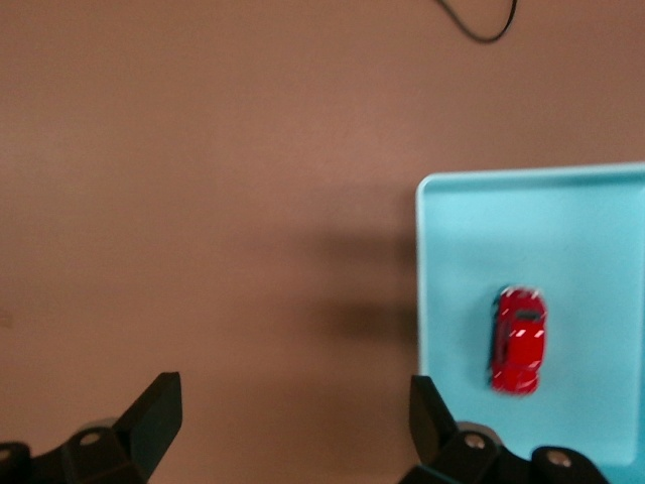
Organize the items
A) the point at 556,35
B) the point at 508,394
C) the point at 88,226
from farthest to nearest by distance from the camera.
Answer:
the point at 88,226 → the point at 508,394 → the point at 556,35

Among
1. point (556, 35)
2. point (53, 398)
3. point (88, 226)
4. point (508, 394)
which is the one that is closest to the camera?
point (556, 35)

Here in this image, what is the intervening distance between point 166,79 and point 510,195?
0.38 meters

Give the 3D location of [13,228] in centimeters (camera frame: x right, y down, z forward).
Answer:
(-37.5, -1.8, 46.5)

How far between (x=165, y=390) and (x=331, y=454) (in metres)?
0.37

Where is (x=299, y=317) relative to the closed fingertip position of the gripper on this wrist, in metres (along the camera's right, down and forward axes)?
(-0.017, 0.022, 0.270)

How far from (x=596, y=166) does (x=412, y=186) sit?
0.18 m

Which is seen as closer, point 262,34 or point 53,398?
point 262,34

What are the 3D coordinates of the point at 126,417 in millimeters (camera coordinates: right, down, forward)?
(-60, 53, 117)

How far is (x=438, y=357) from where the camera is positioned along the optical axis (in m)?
0.42

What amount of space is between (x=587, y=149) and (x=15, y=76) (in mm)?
618

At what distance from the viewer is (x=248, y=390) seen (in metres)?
0.45

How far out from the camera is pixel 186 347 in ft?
1.49

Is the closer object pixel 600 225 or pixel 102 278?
pixel 600 225

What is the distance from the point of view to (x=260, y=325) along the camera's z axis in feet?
1.45

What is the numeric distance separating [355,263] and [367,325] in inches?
2.72

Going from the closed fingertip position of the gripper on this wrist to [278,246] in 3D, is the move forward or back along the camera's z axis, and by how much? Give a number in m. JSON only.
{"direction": "forward", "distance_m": 0.263}

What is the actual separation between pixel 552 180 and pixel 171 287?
1.384 feet

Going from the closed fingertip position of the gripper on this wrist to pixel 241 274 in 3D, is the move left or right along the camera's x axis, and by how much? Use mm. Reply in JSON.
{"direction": "left", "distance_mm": 83}

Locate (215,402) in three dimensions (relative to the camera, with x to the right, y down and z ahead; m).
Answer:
(-0.130, 0.189, 0.460)

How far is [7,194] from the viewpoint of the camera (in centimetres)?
46.0

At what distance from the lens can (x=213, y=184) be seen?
1.401 ft

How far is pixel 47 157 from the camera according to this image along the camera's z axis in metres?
0.45

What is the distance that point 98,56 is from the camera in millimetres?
425

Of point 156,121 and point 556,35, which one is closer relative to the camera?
point 556,35

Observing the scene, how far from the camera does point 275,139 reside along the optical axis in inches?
16.24

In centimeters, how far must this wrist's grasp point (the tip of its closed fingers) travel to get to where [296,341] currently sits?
27.9
